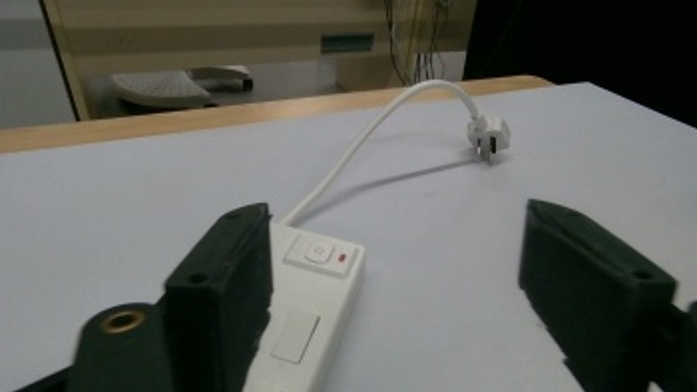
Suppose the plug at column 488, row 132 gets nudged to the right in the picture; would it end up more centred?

No

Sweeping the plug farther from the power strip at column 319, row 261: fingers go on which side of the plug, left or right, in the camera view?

Left

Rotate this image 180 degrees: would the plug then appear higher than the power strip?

No

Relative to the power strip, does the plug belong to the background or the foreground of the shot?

The background

